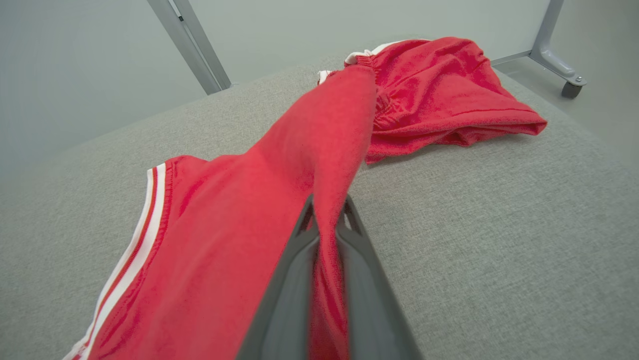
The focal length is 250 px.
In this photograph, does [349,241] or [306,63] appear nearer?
[349,241]

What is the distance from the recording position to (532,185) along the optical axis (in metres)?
0.181

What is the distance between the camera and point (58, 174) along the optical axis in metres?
0.326

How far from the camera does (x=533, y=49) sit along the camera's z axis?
0.774 m

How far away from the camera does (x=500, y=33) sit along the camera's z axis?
71.7 centimetres

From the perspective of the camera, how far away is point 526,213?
16.9cm

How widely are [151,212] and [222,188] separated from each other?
0.077 meters

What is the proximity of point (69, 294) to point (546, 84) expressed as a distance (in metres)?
1.198

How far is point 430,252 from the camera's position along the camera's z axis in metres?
0.168

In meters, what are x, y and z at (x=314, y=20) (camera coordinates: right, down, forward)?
(-0.010, -0.391, 0.598)

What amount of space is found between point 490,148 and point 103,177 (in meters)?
0.414

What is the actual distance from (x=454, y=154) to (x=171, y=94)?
0.692 metres

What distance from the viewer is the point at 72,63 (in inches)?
21.00

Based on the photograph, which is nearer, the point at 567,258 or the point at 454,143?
the point at 567,258

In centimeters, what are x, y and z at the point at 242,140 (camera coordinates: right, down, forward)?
(-8.5, -4.4, 27.7)

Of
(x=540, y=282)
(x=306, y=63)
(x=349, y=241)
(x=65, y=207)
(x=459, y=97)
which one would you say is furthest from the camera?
(x=306, y=63)

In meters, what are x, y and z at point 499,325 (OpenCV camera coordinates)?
(0.104, 0.083, 0.137)

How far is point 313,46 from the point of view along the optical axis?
64.1 cm

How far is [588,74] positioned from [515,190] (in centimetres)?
100.4

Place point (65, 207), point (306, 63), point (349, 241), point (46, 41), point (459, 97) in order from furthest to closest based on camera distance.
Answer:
point (46, 41) → point (306, 63) → point (65, 207) → point (459, 97) → point (349, 241)

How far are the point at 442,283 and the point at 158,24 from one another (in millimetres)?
703

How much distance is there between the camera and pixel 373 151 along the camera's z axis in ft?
0.668

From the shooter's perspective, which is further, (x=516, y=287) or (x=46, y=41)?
(x=46, y=41)
